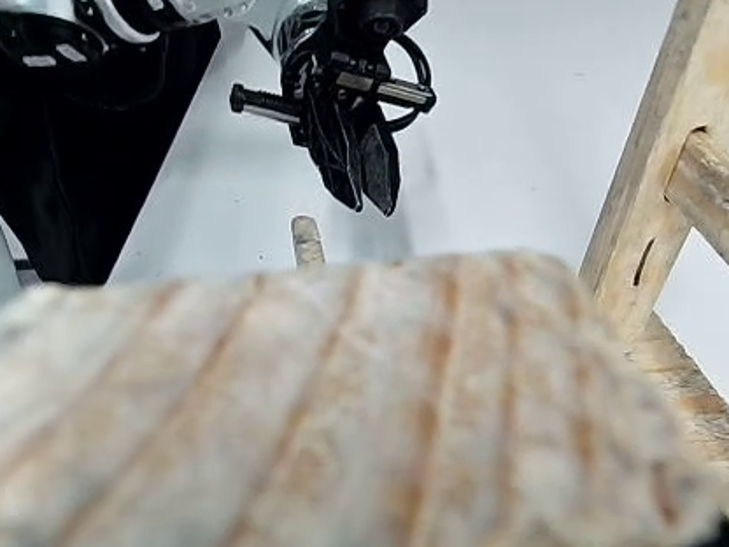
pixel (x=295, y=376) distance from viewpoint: 0.07 metres.
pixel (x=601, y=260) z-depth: 0.25 metres.
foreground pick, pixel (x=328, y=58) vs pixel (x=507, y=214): Pixel (x=328, y=58).
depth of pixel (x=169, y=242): 0.42 metres.
